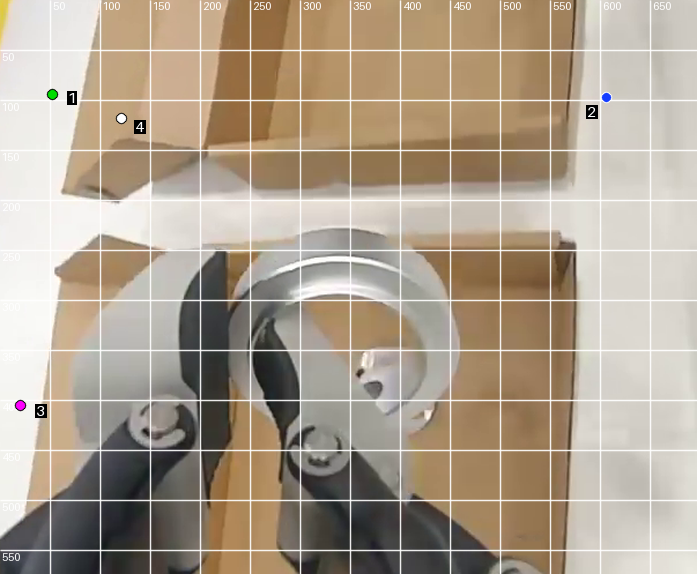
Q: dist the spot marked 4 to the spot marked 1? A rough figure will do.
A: About 1.37 m.
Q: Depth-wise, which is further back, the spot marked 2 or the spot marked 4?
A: The spot marked 4.
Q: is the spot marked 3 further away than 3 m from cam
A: No.
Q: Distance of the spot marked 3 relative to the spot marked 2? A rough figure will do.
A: About 1.55 m.
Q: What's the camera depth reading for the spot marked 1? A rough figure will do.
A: About 1.62 m.
